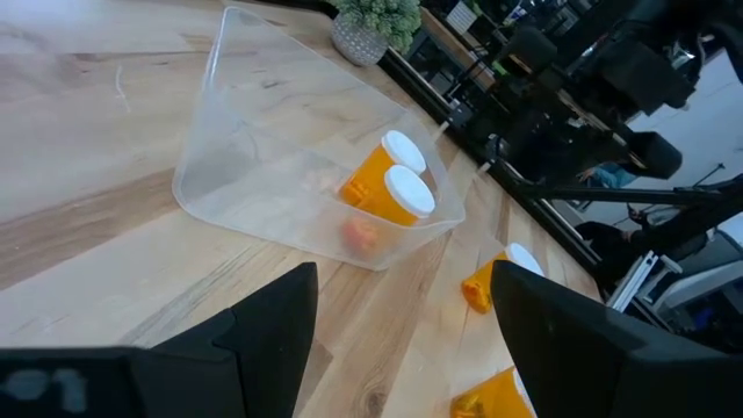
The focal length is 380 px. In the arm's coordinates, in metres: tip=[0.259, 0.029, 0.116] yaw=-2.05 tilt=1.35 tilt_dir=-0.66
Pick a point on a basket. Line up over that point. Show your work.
Basket: pixel (301, 163)
Where the gripper would land: below the picture
Gap right in the picture ≈ -0.006 m
Gap up in the picture ≈ 0.216 m
Picture right, in the arm's axes = (cos(yaw), sin(yaw)) = (cos(-2.05), sin(-2.05)) = (-0.461, -0.887)
Picture up, in the arm's axes = (-sin(yaw), cos(yaw)) = (0.887, -0.461)
Move = gap right × picture right + gap up × picture up = -0.006 × (-0.461, -0.887) + 0.216 × (0.887, -0.461) = (0.194, -0.094) m
New position = tip + move = (0.259, 0.029) + (0.194, -0.094) = (0.453, -0.065) m
Length of the move = √(0.194² + (-0.094)²) = 0.216 m
Already lined up (within 0.02 m)? 0.216 ≥ 0.02, so no
